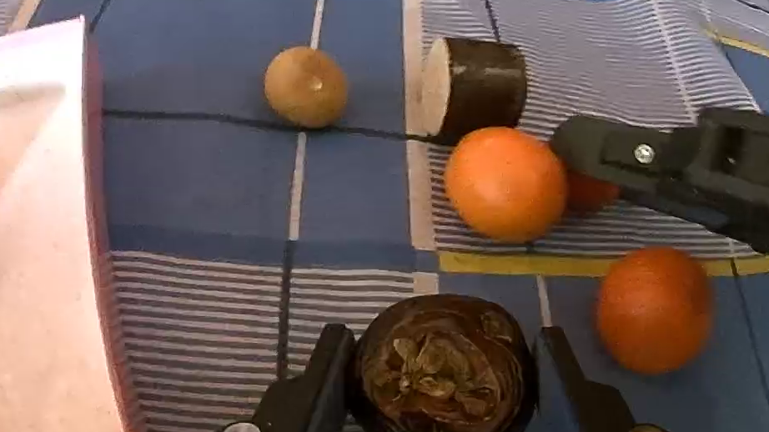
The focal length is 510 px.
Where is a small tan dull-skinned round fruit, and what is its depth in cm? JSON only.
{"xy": [304, 82], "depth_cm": 15.5}
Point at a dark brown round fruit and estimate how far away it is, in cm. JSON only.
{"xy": [443, 377], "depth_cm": 11.0}
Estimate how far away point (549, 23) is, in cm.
23.3
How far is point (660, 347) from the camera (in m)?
0.134
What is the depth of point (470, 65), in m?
0.158
